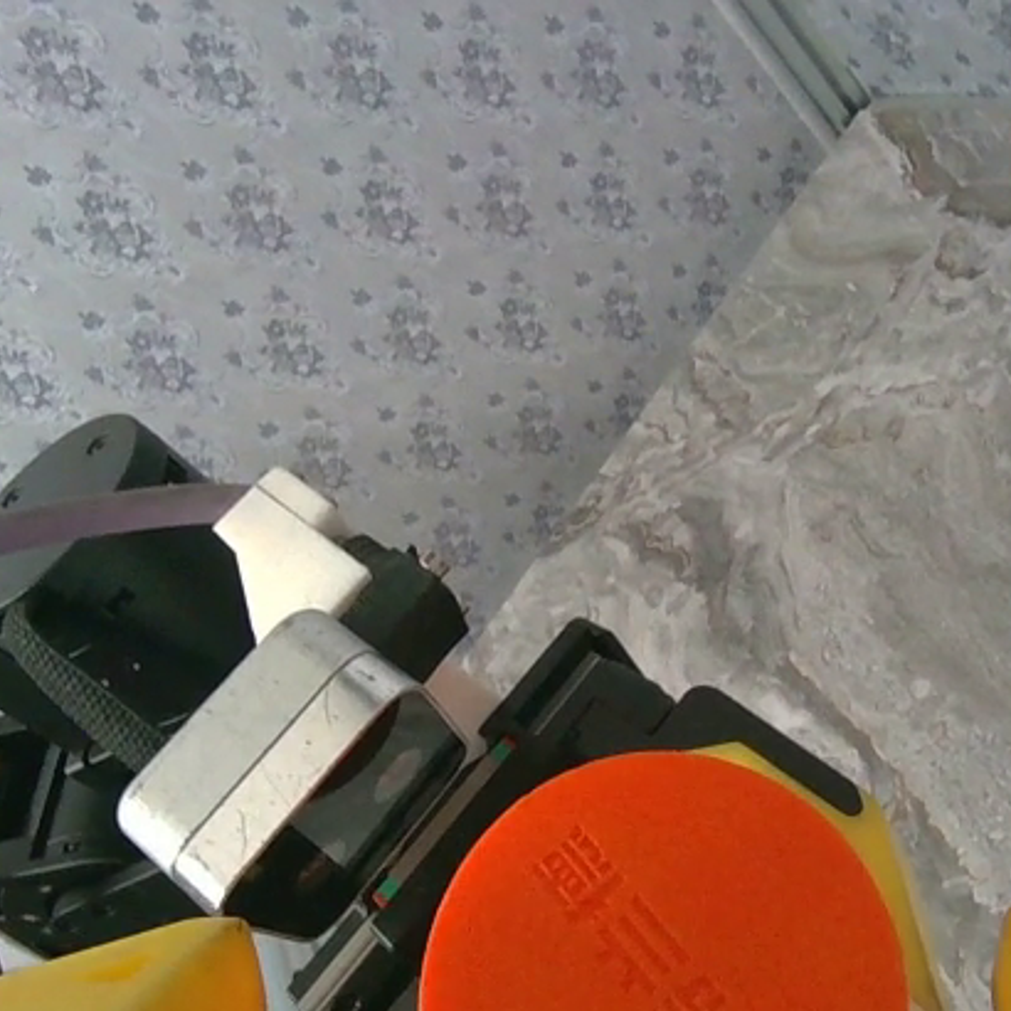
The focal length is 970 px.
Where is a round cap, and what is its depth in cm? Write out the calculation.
Location: (667, 972)
Opposite edges: (425, 967), (901, 967)
Size in pixels = 901 - 425 = 476 px
Actual size ≈ 4.7 cm
Distance = focal length × actual size / size in pixels = 970 × 4.7 / 476 = 9.6 cm
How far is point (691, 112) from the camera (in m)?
0.74
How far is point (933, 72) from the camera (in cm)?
67.8
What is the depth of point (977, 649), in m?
0.46
